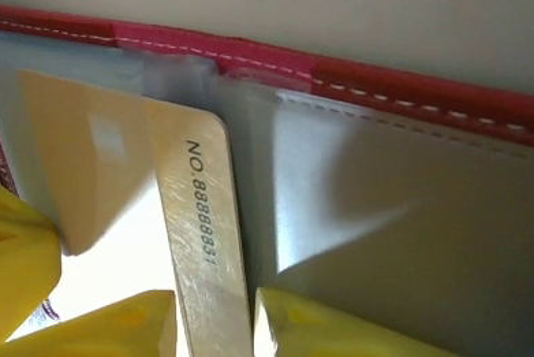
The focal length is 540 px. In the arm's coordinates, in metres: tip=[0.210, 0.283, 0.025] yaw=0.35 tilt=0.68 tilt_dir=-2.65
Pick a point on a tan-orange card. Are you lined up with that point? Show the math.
Tan-orange card: at (191, 192)
Spot straight below the gripper: (226, 305)
Gap right in the image ~ -0.008 m
Gap up in the image ~ 0.022 m
Image right, in the arm's axes = (cos(yaw), sin(yaw)) = (cos(0.35), sin(0.35)) = (0.939, 0.343)
Image up, in the arm's axes = (-sin(yaw), cos(yaw)) = (-0.343, 0.939)
Move = gap right * image right + gap up * image up = -0.008 * (0.939, 0.343) + 0.022 * (-0.343, 0.939) = (-0.015, 0.018) m
Target = tip + move = (0.210, 0.283) + (-0.015, 0.018) = (0.195, 0.301) m
Distance to move = sqrt((-0.015)**2 + 0.018**2) = 0.023 m
Lined up (within 0.02 m)? 0.023 >= 0.02, so no
